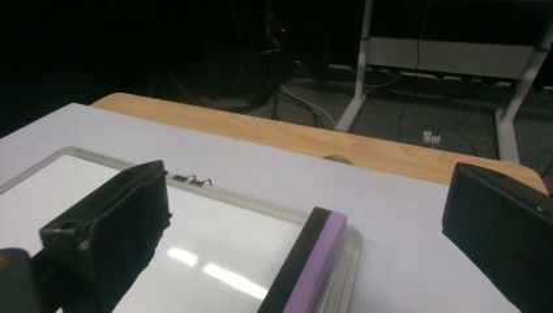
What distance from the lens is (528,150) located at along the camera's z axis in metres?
1.332

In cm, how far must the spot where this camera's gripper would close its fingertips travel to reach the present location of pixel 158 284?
21.0

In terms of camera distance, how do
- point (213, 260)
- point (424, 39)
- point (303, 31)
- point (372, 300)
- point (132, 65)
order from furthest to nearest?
point (303, 31) > point (424, 39) > point (132, 65) > point (213, 260) > point (372, 300)

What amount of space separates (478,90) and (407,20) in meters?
0.749

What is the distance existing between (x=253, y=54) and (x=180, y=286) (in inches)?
58.07

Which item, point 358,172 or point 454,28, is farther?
point 454,28

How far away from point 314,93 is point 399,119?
0.581m

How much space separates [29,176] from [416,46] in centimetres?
161.9

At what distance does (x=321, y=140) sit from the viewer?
1.499 ft

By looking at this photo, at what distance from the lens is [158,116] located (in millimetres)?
543

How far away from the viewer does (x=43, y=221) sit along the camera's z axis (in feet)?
1.057

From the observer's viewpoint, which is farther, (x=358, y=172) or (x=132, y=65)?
(x=132, y=65)

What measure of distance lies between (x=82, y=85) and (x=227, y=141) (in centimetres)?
90.3

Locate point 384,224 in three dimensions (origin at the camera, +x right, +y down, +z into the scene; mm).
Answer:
(113, 72, 296)

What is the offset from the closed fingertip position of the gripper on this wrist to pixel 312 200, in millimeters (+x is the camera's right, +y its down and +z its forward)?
(33, 44, 217)

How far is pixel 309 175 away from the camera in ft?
1.194

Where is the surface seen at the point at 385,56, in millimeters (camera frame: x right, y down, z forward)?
(600, -546, 1549)

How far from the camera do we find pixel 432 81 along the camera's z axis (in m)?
1.930

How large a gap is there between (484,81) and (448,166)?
72.23 inches

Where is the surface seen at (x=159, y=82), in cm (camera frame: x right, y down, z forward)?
(-62.6, -39.6, 152.3)

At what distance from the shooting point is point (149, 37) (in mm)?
1377

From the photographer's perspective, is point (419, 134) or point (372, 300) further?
point (419, 134)

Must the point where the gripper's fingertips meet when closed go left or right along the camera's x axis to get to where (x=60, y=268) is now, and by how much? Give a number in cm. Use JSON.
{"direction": "left", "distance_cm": 5.1}

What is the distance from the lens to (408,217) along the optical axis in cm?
30.2

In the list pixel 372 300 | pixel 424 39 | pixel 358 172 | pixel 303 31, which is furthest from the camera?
pixel 303 31

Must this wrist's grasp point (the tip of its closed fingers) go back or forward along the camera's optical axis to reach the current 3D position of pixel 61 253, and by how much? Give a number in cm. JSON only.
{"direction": "back", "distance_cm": 5.7}

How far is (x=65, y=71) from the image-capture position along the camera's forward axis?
96.3 centimetres
